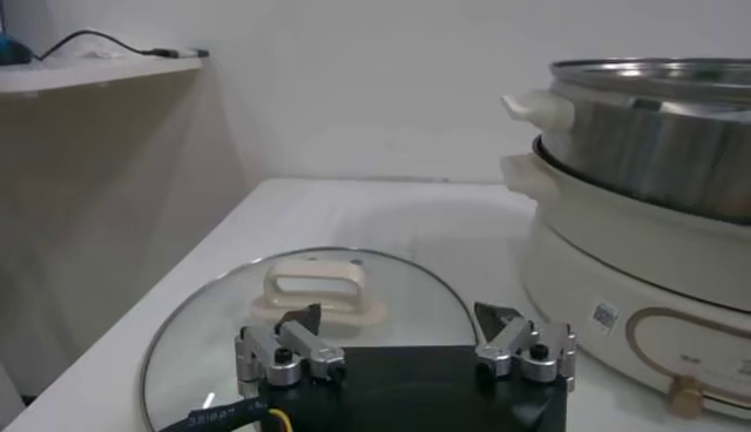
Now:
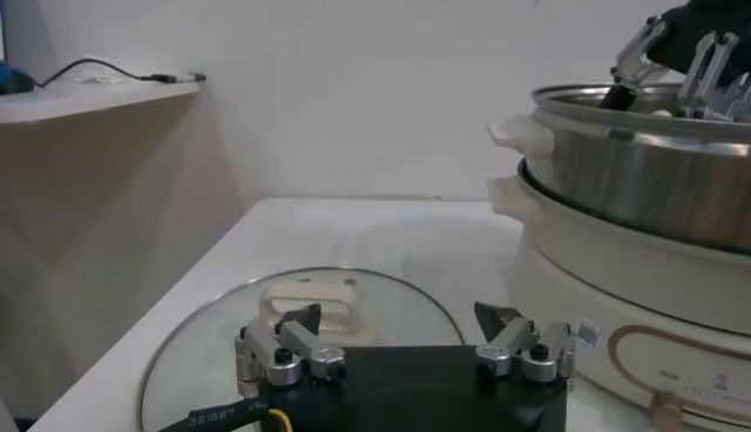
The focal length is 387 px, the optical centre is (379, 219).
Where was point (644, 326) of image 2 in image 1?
[665, 308]
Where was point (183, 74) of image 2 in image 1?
[186, 49]
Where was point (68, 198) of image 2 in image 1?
[71, 178]
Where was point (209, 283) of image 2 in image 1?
[213, 262]
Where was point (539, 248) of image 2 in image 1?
[553, 227]
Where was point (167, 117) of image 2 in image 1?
[169, 95]
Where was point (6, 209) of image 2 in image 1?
[9, 188]
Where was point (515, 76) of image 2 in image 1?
[528, 54]
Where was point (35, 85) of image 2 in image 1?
[33, 57]
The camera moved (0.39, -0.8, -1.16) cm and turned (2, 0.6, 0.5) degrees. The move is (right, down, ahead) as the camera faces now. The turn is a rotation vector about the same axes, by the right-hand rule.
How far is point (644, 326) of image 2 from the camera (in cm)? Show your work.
Same point in image 1: (665, 308)
Lens distortion: small
With the camera's turn undone = (665, 308) rotated by (-2, -0.6, -0.5) degrees = (662, 319)
Disparity in x = 662 − 644 = 18 px
Pixels from centre = 662 − 379 = 283 px
Depth = (focal length × move right − pixels from centre × move ahead) / disparity = (387 × 0.39 − 283 × (-1.16)) / 18 = (150.93 − (-328.28)) / 18 = 479.21 / 18 = 26.6 cm
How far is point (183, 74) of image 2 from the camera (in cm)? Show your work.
Same point in image 1: (186, 49)
Lens distortion: small
With the camera's turn undone = (186, 49) rotated by (-2, -0.6, -0.5) degrees = (182, 66)
Disparity in y = 66 − 74 = -8 px, too small to triangulate
Depth ≈ 65.4 cm
